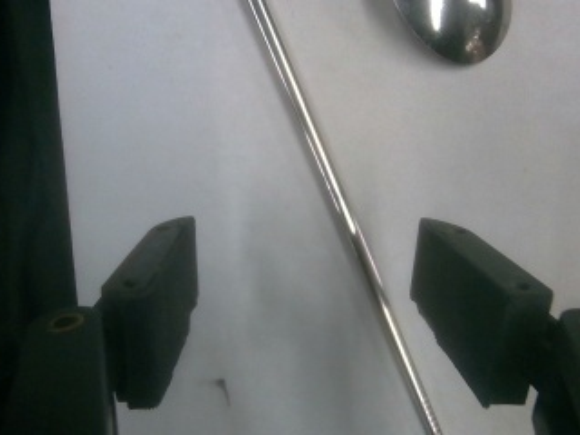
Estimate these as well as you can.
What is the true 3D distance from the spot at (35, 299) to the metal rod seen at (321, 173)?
6.9 inches

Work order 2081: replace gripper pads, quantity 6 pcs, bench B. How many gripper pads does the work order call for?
The work order calls for 6 pcs of gripper pads.

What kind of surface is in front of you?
It is a flat, pale surface with a small dark mark on it.

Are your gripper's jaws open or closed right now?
Open, with a gap between them

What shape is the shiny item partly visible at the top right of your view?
It has a smooth, rounded shape, like the bowl of a spoon.

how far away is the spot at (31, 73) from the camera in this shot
7.1 inches

